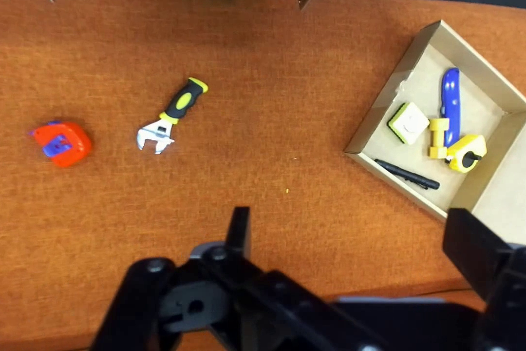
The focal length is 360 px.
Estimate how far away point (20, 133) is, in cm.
47.0
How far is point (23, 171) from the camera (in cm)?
47.6
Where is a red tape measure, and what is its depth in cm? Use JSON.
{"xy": [71, 146], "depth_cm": 45.7}
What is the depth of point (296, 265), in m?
0.60
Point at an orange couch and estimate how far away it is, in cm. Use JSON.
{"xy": [263, 146], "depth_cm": 56.3}
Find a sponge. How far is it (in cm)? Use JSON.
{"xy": [410, 124], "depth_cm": 59.8}
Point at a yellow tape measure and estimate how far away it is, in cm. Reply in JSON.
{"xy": [466, 151], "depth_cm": 61.9}
